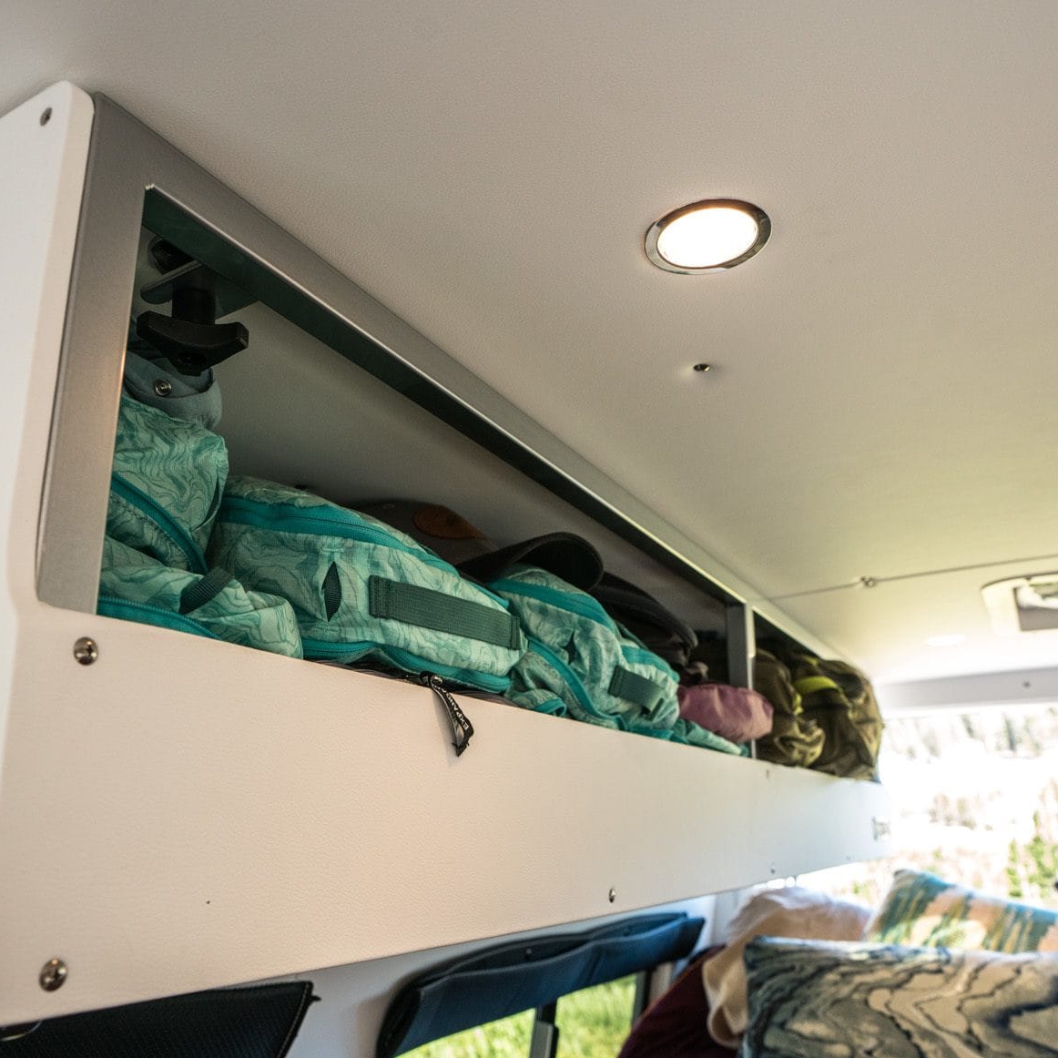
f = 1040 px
[request] Depth estimate for the teal packing cube at column 365, row 586, please. (Unit: m)
[reply] 0.823m
